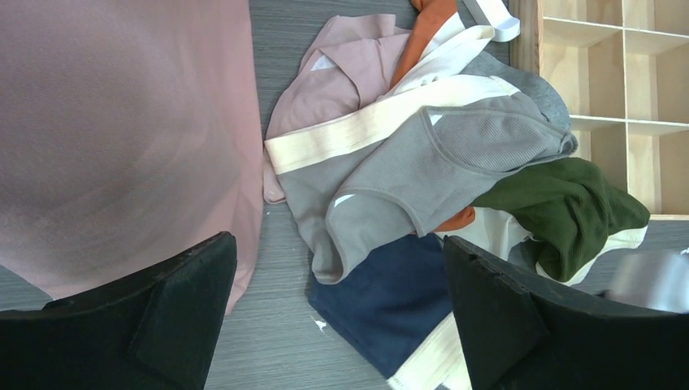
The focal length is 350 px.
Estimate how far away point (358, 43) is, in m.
0.361
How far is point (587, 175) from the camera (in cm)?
34.9
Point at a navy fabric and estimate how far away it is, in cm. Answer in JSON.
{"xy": [383, 308], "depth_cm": 36.4}
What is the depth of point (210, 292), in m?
0.118
